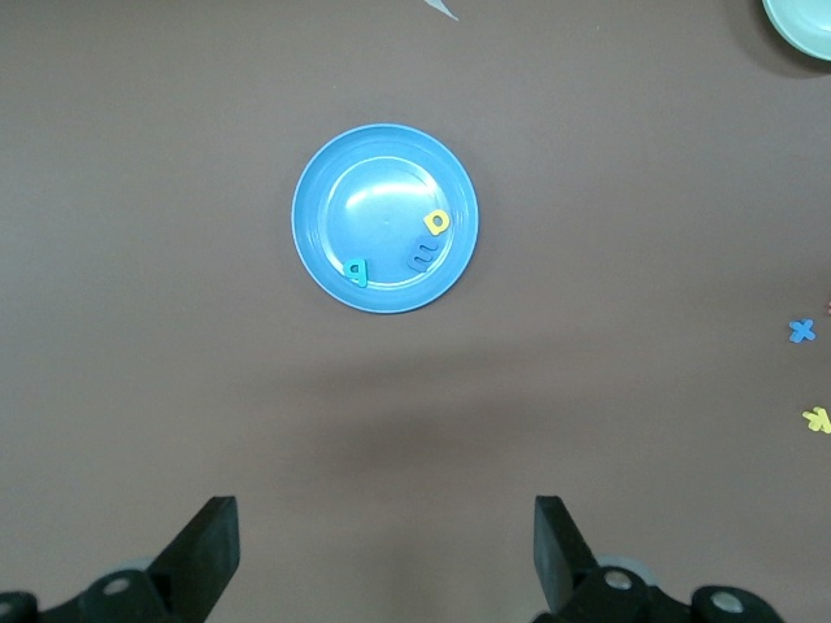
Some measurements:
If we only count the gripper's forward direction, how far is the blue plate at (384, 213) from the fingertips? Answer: 397 mm
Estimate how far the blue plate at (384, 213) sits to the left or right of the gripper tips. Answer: 28 mm left
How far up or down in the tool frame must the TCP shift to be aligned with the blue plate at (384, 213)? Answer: 141 mm up
